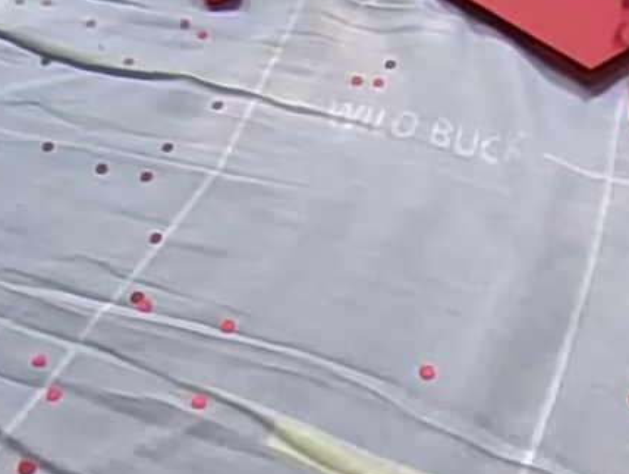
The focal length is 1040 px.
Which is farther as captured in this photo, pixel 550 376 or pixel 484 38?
pixel 484 38

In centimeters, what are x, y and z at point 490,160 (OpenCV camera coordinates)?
(7.3, -3.2, 42.9)

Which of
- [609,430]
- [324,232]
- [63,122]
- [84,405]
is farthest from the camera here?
[63,122]

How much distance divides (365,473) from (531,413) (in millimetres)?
58

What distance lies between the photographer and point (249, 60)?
1.646ft

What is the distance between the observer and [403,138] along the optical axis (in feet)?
1.471

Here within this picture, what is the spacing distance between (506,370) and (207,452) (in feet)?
0.340

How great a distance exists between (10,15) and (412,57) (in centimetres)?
22.3

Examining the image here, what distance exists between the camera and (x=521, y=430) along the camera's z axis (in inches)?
13.23

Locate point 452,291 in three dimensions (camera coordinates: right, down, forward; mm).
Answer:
(51, 20, 381)

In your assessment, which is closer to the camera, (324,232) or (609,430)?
(609,430)

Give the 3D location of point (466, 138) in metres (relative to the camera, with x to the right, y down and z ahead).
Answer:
(0.065, -0.042, 0.443)

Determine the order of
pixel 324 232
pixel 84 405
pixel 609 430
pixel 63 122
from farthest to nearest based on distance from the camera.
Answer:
pixel 63 122 > pixel 324 232 > pixel 84 405 > pixel 609 430

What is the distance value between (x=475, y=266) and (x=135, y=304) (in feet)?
0.422

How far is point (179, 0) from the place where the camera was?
55.2cm

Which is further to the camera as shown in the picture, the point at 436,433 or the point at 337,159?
the point at 337,159

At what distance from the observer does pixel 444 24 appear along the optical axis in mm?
504

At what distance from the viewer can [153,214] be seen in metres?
0.432

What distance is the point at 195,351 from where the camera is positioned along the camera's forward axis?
1.229 feet

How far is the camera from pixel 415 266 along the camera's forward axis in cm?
39.3

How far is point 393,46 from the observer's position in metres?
0.499

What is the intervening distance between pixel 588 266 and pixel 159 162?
0.626 feet

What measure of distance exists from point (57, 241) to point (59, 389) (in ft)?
0.241
